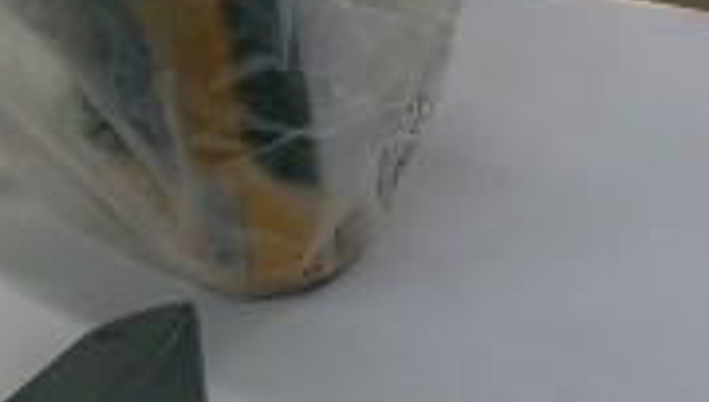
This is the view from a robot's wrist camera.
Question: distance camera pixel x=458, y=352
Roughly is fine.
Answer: 25 cm

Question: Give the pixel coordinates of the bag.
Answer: x=167, y=37

